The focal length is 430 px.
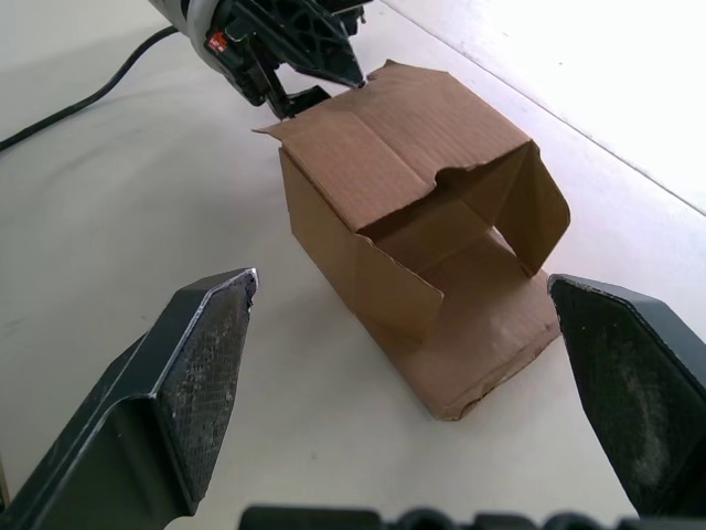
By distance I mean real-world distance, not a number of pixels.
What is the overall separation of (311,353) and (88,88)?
0.25 m

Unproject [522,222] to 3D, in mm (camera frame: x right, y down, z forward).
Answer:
(84, -22, 216)

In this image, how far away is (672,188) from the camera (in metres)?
0.27

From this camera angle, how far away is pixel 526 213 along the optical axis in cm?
21.1

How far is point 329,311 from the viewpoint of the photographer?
20.7cm

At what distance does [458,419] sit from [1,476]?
18.1 centimetres

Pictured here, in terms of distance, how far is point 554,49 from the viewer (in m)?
0.36

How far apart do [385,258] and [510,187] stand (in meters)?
0.09

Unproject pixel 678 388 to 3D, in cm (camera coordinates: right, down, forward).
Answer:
(4.7, 1.8, 6.2)

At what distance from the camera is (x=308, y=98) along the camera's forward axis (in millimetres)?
235

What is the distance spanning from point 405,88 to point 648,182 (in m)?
0.18

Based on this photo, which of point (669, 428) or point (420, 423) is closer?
point (669, 428)

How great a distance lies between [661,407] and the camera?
65 millimetres

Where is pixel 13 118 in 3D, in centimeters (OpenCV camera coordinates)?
(-22.4, -9.7, 27.9)

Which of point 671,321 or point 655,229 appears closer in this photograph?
point 671,321

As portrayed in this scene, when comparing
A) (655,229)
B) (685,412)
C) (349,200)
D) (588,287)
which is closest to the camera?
(685,412)

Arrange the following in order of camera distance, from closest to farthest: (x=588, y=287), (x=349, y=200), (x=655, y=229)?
(x=588, y=287)
(x=349, y=200)
(x=655, y=229)

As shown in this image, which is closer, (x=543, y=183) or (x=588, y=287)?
(x=588, y=287)

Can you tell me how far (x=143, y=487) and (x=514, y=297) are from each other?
0.19 m

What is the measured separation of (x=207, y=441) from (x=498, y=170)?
0.18 metres

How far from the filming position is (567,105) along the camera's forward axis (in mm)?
318

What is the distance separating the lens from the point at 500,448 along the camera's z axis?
0.17m

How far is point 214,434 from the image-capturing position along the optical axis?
0.249 ft
